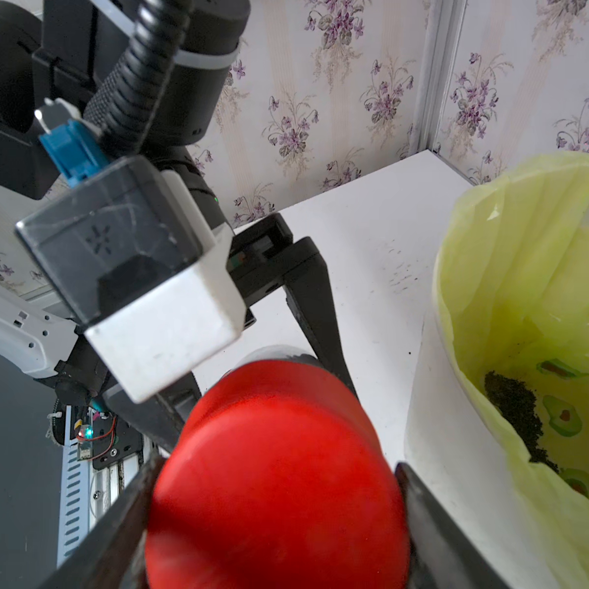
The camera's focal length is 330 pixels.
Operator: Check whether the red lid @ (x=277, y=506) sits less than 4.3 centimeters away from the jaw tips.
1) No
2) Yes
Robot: 2
